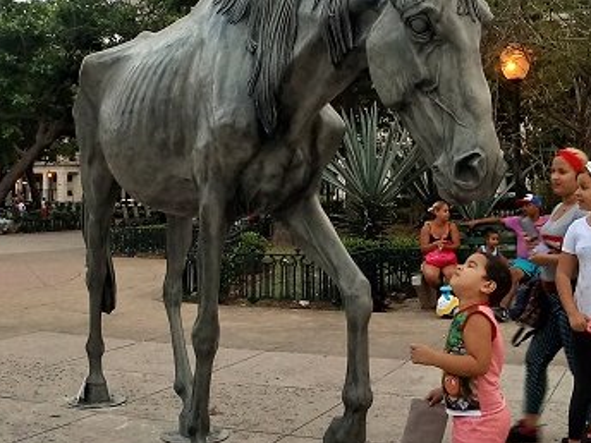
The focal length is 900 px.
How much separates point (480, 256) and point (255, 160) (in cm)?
122

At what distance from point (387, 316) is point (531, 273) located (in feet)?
16.2

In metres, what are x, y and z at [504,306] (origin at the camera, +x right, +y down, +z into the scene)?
(0.92, 0.37, 4.07)

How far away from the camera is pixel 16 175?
3599 cm

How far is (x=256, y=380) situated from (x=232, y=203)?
9.19 feet

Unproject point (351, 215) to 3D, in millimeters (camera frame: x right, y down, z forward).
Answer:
(843, -105, 13698)

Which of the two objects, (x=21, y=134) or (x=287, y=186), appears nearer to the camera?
(x=287, y=186)

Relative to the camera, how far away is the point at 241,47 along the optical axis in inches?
169

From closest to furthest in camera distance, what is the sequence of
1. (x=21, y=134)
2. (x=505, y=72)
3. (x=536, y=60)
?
(x=505, y=72) → (x=536, y=60) → (x=21, y=134)

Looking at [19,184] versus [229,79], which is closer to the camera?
[229,79]

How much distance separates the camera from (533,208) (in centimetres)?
849

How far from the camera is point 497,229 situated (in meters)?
11.8

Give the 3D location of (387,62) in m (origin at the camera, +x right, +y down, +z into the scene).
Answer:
(0.36, -0.62, 3.44)

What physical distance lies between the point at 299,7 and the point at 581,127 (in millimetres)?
12212

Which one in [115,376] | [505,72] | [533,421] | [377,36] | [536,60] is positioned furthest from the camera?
[536,60]

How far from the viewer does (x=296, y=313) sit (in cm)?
1109

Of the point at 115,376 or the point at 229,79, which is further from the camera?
the point at 115,376

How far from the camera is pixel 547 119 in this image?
634 inches

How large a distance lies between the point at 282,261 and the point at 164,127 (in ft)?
24.7

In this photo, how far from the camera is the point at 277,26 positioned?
4123 millimetres

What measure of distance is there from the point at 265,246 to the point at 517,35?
6164 millimetres

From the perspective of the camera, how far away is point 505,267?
3.66m

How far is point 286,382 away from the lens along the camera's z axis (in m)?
6.78
